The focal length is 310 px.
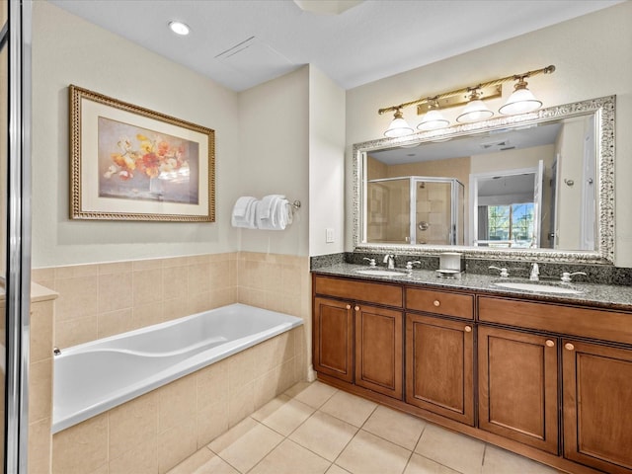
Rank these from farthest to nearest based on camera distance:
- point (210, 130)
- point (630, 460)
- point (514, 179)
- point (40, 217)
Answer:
point (210, 130), point (514, 179), point (40, 217), point (630, 460)

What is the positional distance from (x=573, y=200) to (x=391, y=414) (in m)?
1.76

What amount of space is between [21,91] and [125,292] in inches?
64.2

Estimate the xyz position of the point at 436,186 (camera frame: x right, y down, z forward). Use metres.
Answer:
(0.94, -0.39, 2.36)

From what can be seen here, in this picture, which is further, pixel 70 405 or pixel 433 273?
pixel 433 273

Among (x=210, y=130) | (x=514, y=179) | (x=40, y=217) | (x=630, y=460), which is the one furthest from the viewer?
(x=210, y=130)

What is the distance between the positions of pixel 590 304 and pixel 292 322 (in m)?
1.74

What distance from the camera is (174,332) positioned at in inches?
90.1

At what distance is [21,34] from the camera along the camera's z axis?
0.71 metres

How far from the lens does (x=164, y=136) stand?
2.27 metres

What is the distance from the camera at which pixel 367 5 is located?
1.74m

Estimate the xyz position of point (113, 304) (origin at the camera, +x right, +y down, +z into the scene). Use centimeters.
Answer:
(-132, 44, 199)

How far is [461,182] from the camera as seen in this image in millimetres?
2254

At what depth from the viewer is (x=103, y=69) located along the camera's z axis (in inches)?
76.5

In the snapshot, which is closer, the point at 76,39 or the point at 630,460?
the point at 630,460

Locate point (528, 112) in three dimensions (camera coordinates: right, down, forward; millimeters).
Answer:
(1361, -799, 1952)

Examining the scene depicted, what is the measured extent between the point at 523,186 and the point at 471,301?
93 centimetres

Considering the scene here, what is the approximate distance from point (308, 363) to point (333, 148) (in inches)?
70.3

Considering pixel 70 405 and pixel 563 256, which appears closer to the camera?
pixel 70 405

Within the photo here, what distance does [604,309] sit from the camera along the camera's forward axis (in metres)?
1.38

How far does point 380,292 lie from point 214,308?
1.47 m

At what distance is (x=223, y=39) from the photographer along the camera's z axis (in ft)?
6.72

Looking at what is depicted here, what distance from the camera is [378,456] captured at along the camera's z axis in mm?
1622
